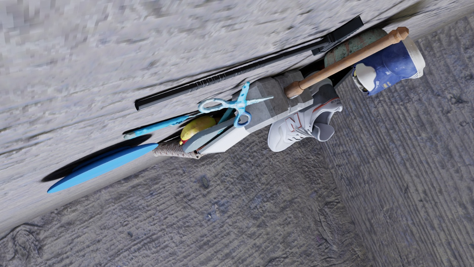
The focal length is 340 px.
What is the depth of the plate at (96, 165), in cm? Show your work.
Edge pixels: (47, 191), (157, 143)
Actual span across the line of sight ≈ 24.2 cm
Apparent span = √((157 - 47)² + (191 - 143)²) = 120 px
Distance from the camera = focal length · actual span / apparent span = 340 · 24.2 / 120 = 68.6 cm
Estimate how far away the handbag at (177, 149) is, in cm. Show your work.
Edge pixels: (152, 152), (203, 154)
Actual span across the line of sight ≈ 14.2 cm
Apparent span = √((203 - 152)² + (154 - 152)²) = 51 px
Distance from the camera = focal length · actual span / apparent span = 340 · 14.2 / 51 = 94.7 cm
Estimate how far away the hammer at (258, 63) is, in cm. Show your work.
Edge pixels: (137, 109), (363, 24)
Actual span across the line of sight ≈ 30.5 cm
Apparent span = √((363 - 137)² + (109 - 24)²) = 241 px
Distance from the camera = focal length · actual span / apparent span = 340 · 30.5 / 241 = 43.0 cm
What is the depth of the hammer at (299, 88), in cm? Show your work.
Edge pixels: (246, 110), (408, 34)
Actual span across the line of sight ≈ 32.7 cm
Apparent span = √((408 - 246)² + (110 - 34)²) = 179 px
Distance from the camera = focal length · actual span / apparent span = 340 · 32.7 / 179 = 62.1 cm
